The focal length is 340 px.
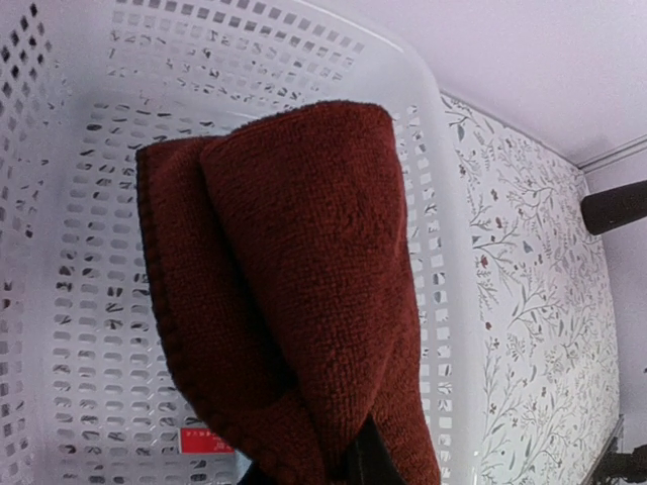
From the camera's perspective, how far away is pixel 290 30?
0.649 ft

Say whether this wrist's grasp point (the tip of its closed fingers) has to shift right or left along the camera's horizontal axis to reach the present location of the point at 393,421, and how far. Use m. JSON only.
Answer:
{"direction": "right", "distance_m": 0.019}

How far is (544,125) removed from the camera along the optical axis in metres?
0.560

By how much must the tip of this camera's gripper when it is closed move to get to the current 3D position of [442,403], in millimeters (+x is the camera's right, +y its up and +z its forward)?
(72, -47, 86)

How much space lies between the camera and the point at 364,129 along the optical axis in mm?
82

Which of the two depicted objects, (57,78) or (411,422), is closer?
(411,422)

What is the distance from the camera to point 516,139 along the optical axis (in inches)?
20.31

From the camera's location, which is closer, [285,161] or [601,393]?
[285,161]

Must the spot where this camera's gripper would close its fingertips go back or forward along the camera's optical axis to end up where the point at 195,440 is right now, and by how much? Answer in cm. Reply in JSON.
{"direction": "forward", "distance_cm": 8.3}

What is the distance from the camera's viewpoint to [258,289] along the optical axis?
76 millimetres

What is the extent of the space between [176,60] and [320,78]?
0.105 metres

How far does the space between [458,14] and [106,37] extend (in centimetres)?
34.0

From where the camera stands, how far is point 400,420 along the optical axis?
0.275ft

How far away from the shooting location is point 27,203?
0.488 feet

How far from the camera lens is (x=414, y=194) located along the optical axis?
0.209m

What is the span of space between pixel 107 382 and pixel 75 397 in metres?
0.023

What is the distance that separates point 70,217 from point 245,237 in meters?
0.165

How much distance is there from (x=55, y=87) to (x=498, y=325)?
46.9 centimetres

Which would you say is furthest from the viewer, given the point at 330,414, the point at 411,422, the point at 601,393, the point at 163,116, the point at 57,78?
the point at 601,393

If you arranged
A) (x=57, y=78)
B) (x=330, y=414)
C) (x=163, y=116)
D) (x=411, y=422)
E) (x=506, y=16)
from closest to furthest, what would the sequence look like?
(x=330, y=414) < (x=411, y=422) < (x=57, y=78) < (x=163, y=116) < (x=506, y=16)

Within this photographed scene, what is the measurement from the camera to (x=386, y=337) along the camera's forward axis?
7.2 cm

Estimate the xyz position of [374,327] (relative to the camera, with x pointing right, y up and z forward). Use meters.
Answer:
(0.011, -0.019, 0.070)

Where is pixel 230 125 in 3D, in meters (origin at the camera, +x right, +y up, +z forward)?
(-0.067, 0.083, 0.242)

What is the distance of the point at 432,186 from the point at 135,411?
22.3cm

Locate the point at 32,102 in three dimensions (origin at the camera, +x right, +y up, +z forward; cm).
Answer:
(-16.4, 7.7, 13.8)

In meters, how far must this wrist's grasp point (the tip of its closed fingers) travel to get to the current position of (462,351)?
0.111

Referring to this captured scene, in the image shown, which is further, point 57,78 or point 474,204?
point 474,204
